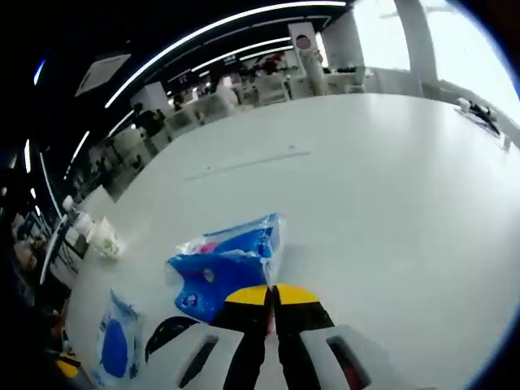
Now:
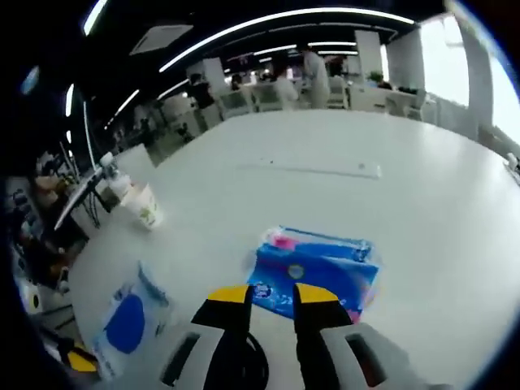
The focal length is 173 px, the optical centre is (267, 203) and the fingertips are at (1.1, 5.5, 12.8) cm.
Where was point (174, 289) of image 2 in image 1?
[142, 302]
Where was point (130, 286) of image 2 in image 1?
[109, 313]
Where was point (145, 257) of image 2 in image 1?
[116, 284]
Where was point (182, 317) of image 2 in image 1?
[152, 325]
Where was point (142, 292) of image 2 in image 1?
[118, 314]
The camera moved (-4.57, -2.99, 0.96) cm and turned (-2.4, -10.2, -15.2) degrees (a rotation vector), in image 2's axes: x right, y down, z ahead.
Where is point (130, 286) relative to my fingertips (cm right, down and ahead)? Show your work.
Match in image 1: (109, 313)
Lens distortion: noticeable, but triangulation still works here
Corrected for the turn = (109, 313) rotated by (2.4, 10.2, 15.2) degrees = (142, 255)
Parallax in y = 255 - 286 = -31 px
Pixels from centre = 255 - 203 = 52 px
Depth = (focal length * move down - pixels from centre * move ahead) / parallax = (173 * (-2.99) - 52 * 0.96) / (-31) = (-517.27 - 49.92) / (-31) = -567.19 / (-31) = 18.3 cm
Right of the camera ≈ -21.7 cm
Down from the camera ≈ 13.2 cm
Offset = (right, down, depth) - fingertips = (-21.7, 13.2, 18.3) - (1.1, 5.5, 12.8) = (-22.8, 7.7, 5.5) cm
Between the fingers? no
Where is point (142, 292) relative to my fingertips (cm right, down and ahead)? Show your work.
Match in image 1: (118, 314)
Lens distortion: noticeable, but triangulation still works here
Corrected for the turn = (118, 314) rotated by (2.4, 10.2, 15.2) degrees = (148, 258)
Parallax in y = 258 - 292 = -34 px
Pixels from centre = 258 - 203 = 55 px
Depth = (focal length * move down - pixels from centre * move ahead) / parallax = (173 * (-2.99) - 55 * 0.96) / (-34) = (-517.27 - 52.8) / (-34) = -570.07 / (-34) = 16.8 cm
Right of the camera ≈ -17.4 cm
Down from the camera ≈ 12.5 cm
Offset = (right, down, depth) - fingertips = (-17.4, 12.5, 16.8) - (1.1, 5.5, 12.8) = (-18.5, 7.0, 4.0) cm
Between the fingers? no
